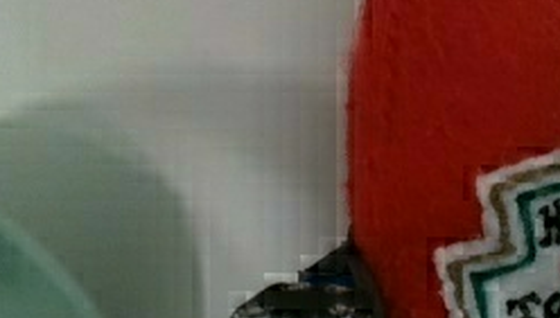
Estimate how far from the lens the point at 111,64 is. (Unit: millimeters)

Looks like 199 millimeters.

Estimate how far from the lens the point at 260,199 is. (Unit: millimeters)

Looks like 198 millimeters.

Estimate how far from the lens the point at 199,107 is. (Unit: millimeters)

Looks like 198 millimeters.

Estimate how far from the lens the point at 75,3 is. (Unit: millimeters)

Looks like 198 millimeters.

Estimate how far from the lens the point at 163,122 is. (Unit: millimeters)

Looks like 199 millimeters.

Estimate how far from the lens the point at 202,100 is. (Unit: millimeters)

Looks like 198 millimeters.

